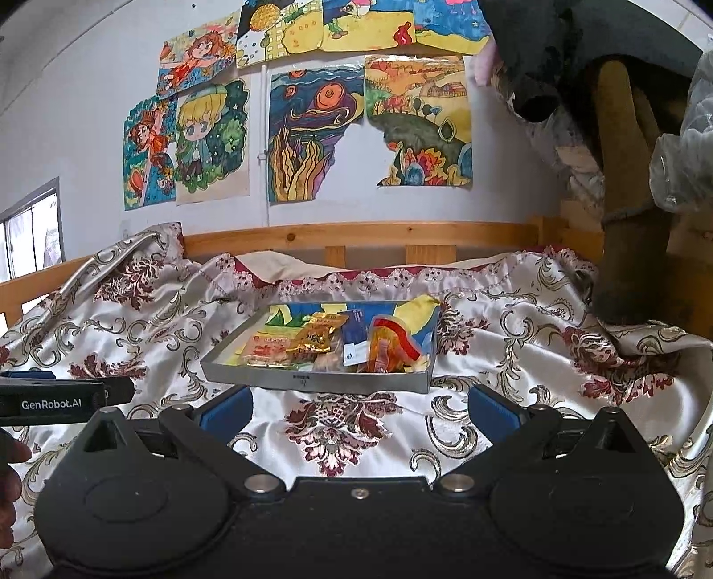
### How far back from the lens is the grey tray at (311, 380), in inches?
17.1 in or so.

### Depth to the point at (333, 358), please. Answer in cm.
The depth is 44.5 cm.

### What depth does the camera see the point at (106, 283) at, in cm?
Its depth is about 55.9 cm.

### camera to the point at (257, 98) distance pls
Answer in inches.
29.7 in from the camera.

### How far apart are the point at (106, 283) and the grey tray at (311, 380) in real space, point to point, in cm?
Around 51.6 cm, point to point.

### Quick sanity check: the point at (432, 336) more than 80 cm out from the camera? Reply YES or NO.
NO.

